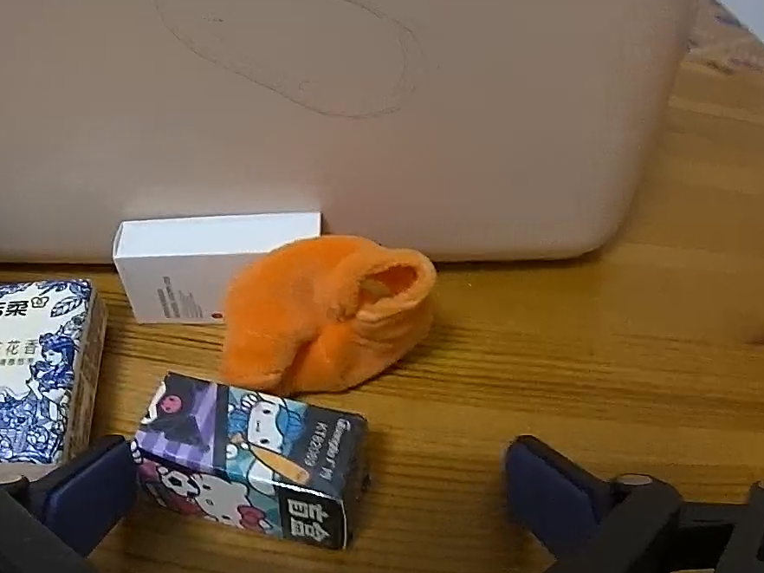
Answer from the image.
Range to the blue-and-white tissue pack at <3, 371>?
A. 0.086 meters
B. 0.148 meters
B
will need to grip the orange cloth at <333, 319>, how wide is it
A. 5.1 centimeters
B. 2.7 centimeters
A
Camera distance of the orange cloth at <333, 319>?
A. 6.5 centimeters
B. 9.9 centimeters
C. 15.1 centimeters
C
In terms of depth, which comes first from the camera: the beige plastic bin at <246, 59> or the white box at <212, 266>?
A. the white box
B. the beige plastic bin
B
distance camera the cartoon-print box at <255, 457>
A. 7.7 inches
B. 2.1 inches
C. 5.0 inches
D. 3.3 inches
C
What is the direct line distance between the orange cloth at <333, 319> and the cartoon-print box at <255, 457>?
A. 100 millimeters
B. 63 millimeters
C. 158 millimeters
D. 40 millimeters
D
